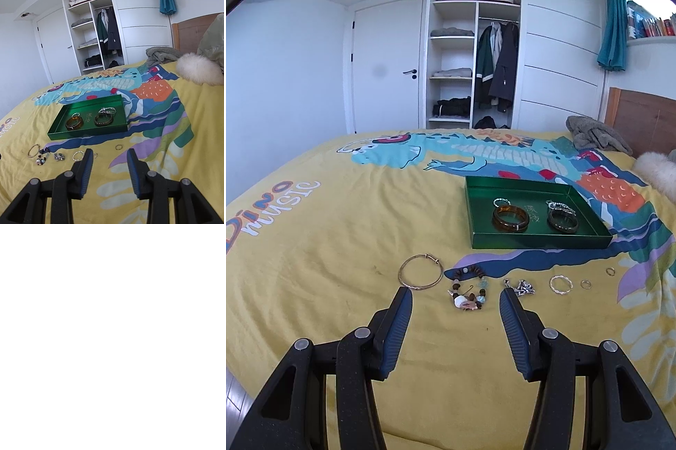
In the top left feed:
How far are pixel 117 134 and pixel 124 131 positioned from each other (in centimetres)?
2.5

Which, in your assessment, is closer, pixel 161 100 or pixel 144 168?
pixel 144 168

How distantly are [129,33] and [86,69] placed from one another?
2.932ft

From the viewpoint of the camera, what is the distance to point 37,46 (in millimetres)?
2010

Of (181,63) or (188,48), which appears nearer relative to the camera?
(181,63)

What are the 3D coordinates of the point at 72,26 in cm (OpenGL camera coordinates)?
(-60.6, 133.9, -139.8)

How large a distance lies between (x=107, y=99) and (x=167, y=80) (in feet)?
1.010

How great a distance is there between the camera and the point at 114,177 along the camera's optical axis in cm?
24.8

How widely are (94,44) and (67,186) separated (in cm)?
187.6

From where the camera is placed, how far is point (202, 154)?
0.167m

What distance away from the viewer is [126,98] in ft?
1.789

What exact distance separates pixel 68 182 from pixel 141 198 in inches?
1.99

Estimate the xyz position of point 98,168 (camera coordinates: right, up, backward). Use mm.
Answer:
(-36, -147, -280)

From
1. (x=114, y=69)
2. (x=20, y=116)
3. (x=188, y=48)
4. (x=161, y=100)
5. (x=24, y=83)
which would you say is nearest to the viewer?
(x=161, y=100)

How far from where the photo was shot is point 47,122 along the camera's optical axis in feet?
1.728

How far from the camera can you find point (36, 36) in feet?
6.197

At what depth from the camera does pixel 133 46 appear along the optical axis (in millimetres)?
1439

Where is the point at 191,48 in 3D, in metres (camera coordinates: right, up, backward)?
(0.732, 0.606, -0.786)

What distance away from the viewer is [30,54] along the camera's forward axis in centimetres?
186.5

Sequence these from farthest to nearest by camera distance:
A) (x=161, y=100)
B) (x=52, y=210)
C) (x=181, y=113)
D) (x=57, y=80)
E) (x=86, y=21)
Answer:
(x=57, y=80), (x=86, y=21), (x=161, y=100), (x=181, y=113), (x=52, y=210)

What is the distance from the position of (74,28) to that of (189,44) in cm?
161.1

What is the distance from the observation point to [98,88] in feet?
2.425

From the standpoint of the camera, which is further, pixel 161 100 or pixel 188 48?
pixel 188 48
